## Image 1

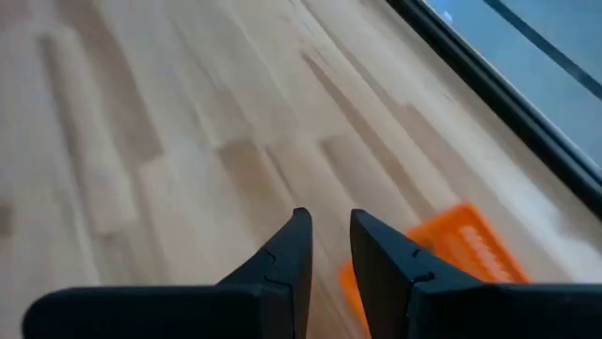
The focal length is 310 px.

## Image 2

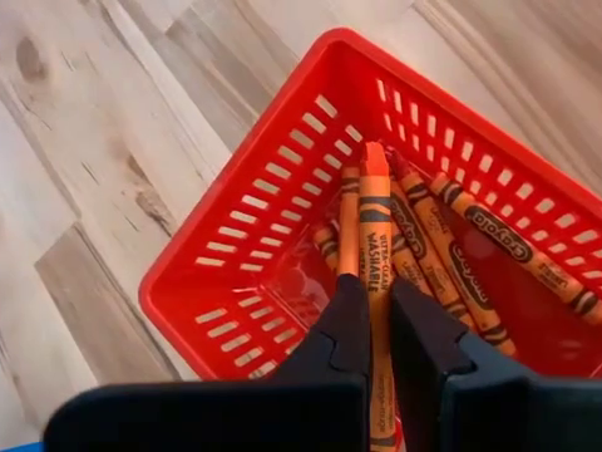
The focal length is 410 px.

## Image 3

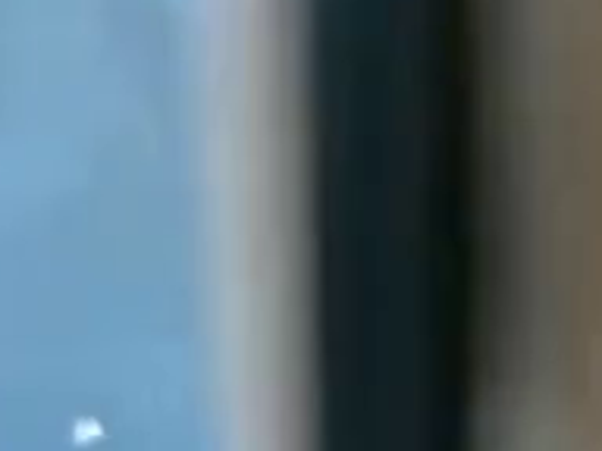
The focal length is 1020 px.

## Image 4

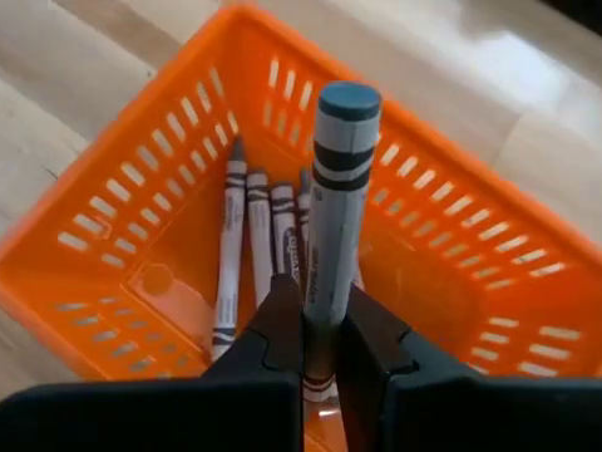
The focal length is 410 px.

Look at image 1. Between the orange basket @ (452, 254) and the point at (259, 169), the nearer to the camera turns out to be the orange basket @ (452, 254).
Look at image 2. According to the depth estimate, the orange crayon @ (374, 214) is 99 millimeters from the camera.
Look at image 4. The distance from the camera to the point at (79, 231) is 121 millimeters.
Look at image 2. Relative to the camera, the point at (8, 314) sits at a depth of 250 millimeters.
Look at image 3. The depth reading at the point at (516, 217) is 115 millimeters.
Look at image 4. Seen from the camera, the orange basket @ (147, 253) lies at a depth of 160 millimeters.
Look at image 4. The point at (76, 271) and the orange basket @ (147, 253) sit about 32 millimeters from each other.
